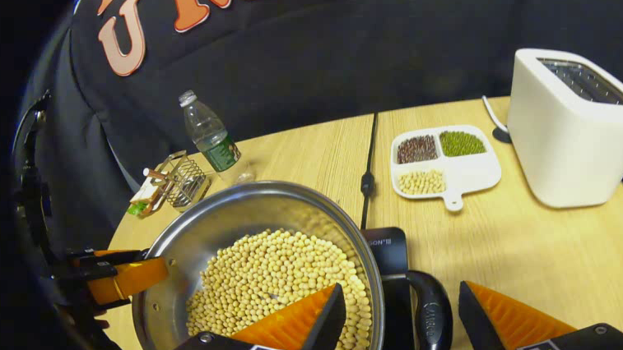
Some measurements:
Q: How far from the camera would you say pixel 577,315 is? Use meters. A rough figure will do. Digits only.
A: 0.11
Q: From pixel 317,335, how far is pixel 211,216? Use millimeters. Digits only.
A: 213
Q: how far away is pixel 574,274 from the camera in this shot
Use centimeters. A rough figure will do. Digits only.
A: 13
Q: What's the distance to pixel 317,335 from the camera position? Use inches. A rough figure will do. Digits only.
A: 4
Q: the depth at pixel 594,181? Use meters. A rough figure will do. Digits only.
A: 0.14
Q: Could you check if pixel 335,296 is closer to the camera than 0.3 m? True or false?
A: true
